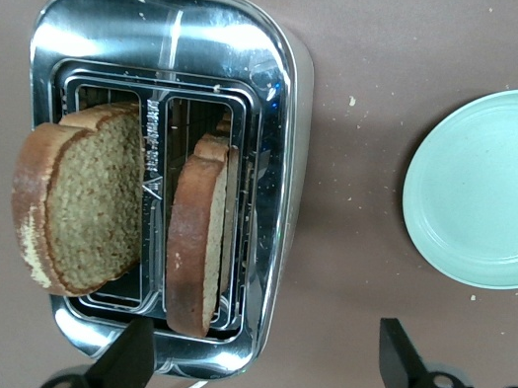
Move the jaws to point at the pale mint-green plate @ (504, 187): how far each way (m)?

0.220 metres right, 0.038 metres up

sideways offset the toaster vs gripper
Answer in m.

0.038 metres left

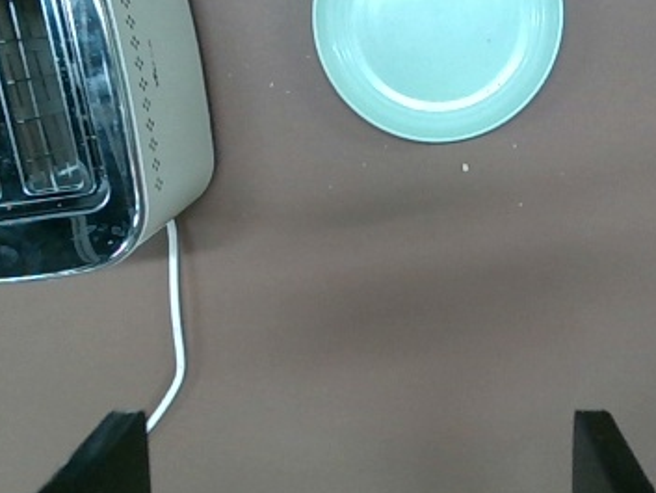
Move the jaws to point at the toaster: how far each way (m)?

0.228 metres left, 0.097 metres up

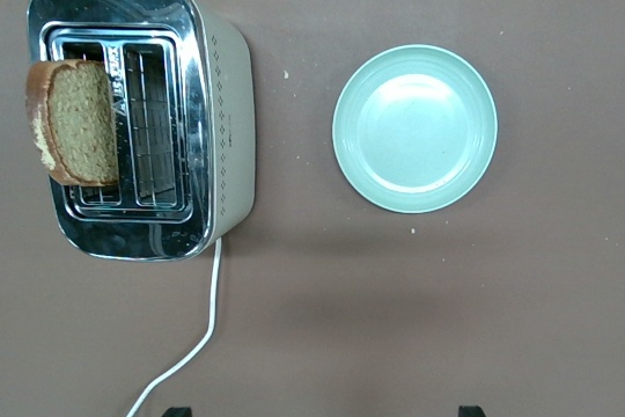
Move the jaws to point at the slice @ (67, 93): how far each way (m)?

0.225 metres left, 0.169 metres up

